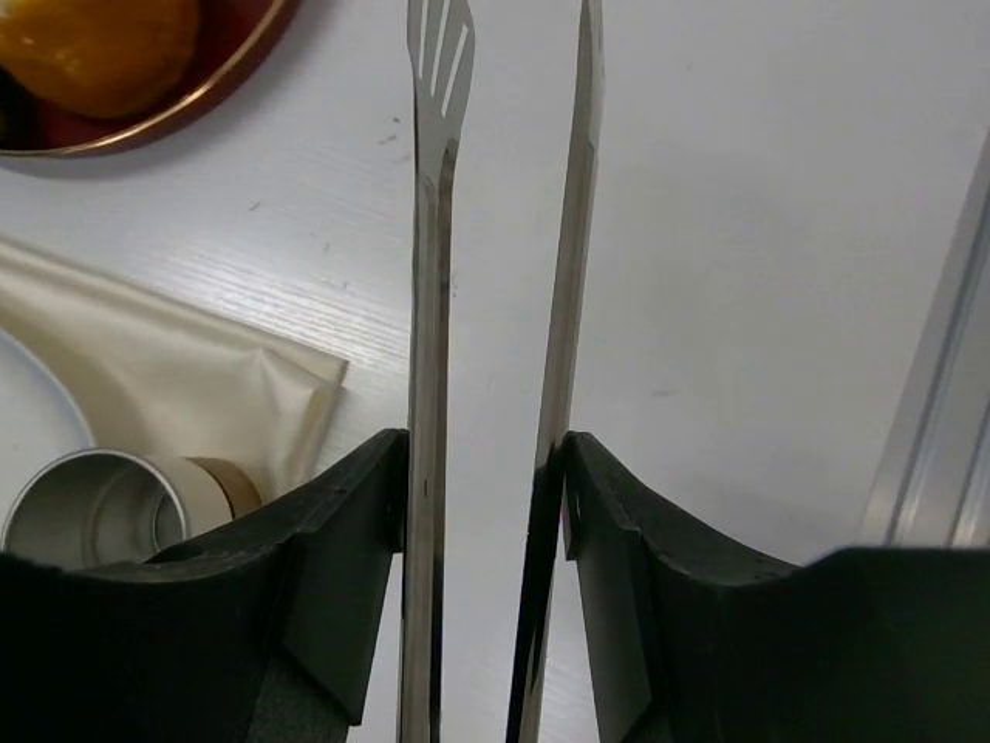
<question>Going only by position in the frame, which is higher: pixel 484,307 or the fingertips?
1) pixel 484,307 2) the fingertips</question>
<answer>1) pixel 484,307</answer>
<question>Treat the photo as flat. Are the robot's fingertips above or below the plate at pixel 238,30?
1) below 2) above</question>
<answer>1) below</answer>
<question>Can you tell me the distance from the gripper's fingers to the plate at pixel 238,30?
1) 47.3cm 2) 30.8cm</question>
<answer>2) 30.8cm</answer>
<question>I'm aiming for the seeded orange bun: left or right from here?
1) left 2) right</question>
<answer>1) left</answer>
